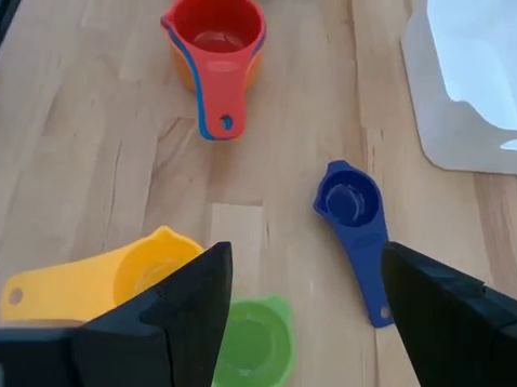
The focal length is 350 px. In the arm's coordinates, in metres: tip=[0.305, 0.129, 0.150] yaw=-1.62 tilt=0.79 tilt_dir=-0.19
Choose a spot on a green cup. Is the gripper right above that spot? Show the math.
Green cup: at (255, 363)
Where the gripper would land: (264, 306)
Error right in the image ~ -0.004 m
Error up in the image ~ -0.036 m
Image right, in the arm's axes = (cos(yaw), sin(yaw)) = (cos(-1.62), sin(-1.62)) = (-0.049, -0.999)
Image up, in the arm's axes = (-sin(yaw), cos(yaw)) = (0.999, -0.049)
Move = error right * image right + error up * image up = -0.004 * (-0.049, -0.999) + (-0.036) * (0.999, -0.049) = (-0.036, 0.006) m
Target = tip + move = (0.305, 0.129) + (-0.036, 0.006) = (0.269, 0.135) m
Distance to move = sqrt((-0.036)**2 + 0.006**2) = 0.036 m
Lined up (within 0.02 m)? 0.036 >= 0.02, so no
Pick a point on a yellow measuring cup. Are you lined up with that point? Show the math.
Yellow measuring cup: at (76, 290)
Where the gripper would land: (264, 306)
Error right in the image ~ -0.120 m
Error up in the image ~ 0.006 m
Image right, in the arm's axes = (cos(yaw), sin(yaw)) = (cos(-1.62), sin(-1.62)) = (-0.049, -0.999)
Image up, in the arm's axes = (-sin(yaw), cos(yaw)) = (0.999, -0.049)
Move = error right * image right + error up * image up = -0.120 * (-0.049, -0.999) + 0.006 * (0.999, -0.049) = (0.012, 0.120) m
Target = tip + move = (0.305, 0.129) + (0.012, 0.120) = (0.317, 0.249) m
Distance to move = sqrt(0.012**2 + 0.120**2) = 0.121 m
Lined up (within 0.02 m)? 0.121 >= 0.02, so no
